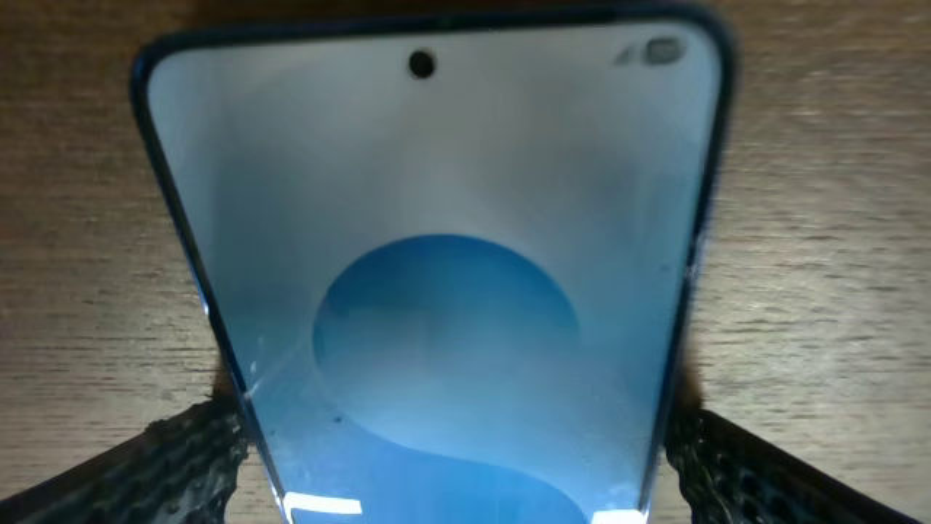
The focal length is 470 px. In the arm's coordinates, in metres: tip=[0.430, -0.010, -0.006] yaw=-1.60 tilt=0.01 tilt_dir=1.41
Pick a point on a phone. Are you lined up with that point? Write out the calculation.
Phone: at (438, 173)
Going straight down, the gripper lands at: (461, 430)
Gap right in the picture ≈ -0.004 m
Gap up in the picture ≈ 0.055 m
Picture right, in the arm's axes = (cos(yaw), sin(yaw)) = (cos(-1.60), sin(-1.60)) = (-0.029, -1.000)
Picture up, in the arm's axes = (-sin(yaw), cos(yaw)) = (1.000, -0.029)
Move = gap right × picture right + gap up × picture up = -0.004 × (-0.029, -1.000) + 0.055 × (1.000, -0.029) = (0.055, 0.002) m
Target = tip + move = (0.430, -0.010) + (0.055, 0.002) = (0.485, -0.008) m
Distance to move = √(0.055² + 0.002²) = 0.055 m
Lined up (within 0.02 m)? 0.055 ≥ 0.02, so no
